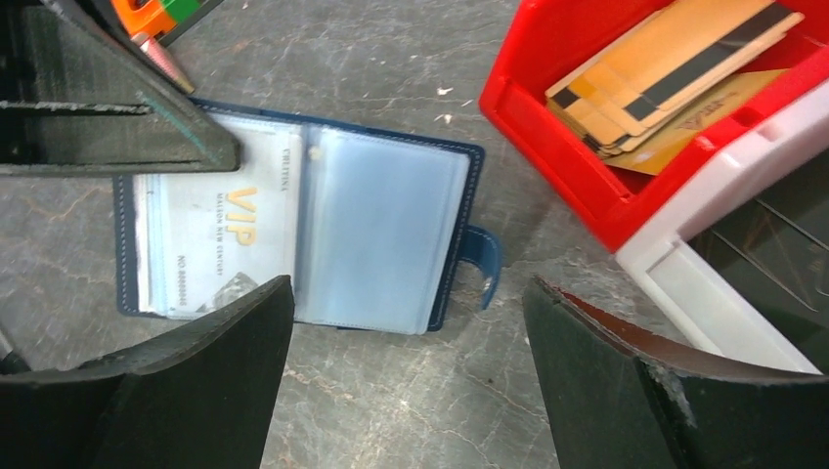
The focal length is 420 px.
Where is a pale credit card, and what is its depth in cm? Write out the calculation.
Pixel: (220, 224)
Opposite edges: (137, 211), (297, 223)
Apparent size = √((297 − 137)² + (223 − 211)²) = 160 px
Real size ≈ 6.6 cm
Distance from the camera = focal length × real size / apparent size = 420 × 6.6 / 160 = 17.3 cm
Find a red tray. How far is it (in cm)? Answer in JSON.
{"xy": [562, 29], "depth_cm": 22.9}
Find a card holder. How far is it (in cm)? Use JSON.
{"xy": [387, 236], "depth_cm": 19.3}
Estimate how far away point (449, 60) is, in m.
0.32
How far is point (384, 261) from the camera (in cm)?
19.6
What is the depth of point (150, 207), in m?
0.17
